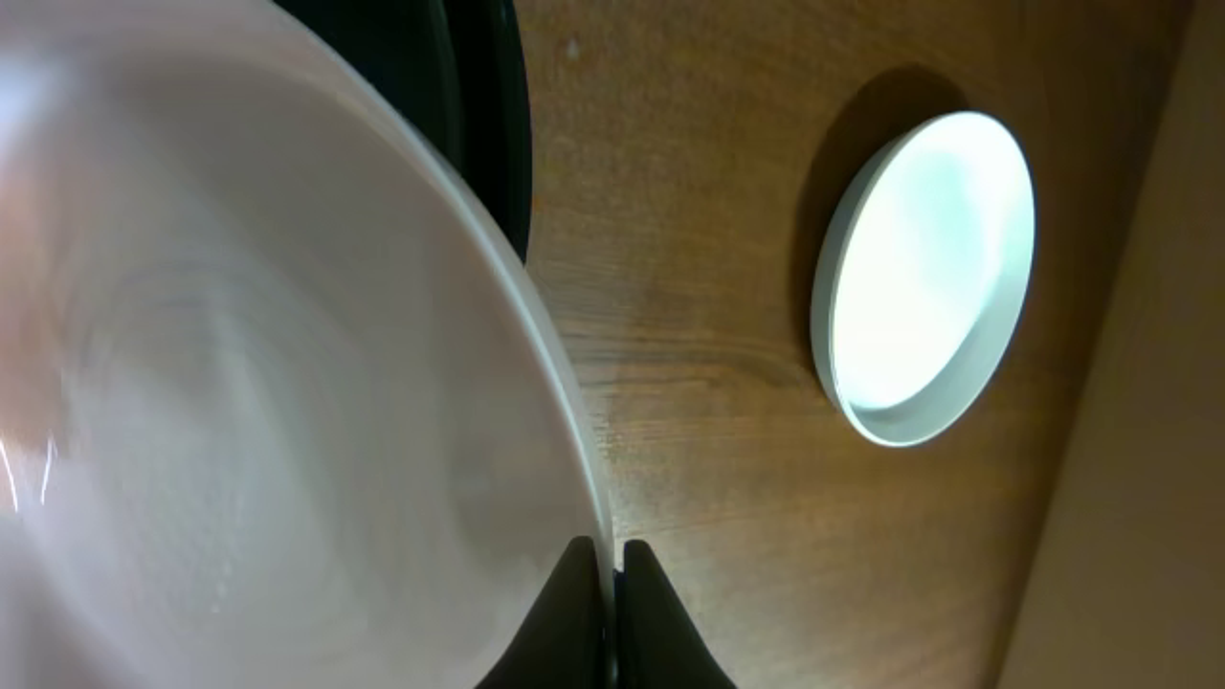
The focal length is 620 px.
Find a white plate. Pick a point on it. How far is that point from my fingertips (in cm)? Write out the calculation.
Where the fingertips would meet: pixel (605, 570), depth ≈ 9.5 cm
White plate: pixel (929, 240), depth ≈ 36.3 cm
Forward = object depth − fingertip depth = 36.3 − 9.5 = 26.8 cm
Right of the fingertips ≈ 19.0 cm
Down from the fingertips ≈ -9.5 cm
Straight-line distance = √(forward² + right² + down²) = √(26.8² + 19.0² + (-9.5)²) = 34.2 cm
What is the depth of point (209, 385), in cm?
13.7
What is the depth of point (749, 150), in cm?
28.1
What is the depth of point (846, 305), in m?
0.336
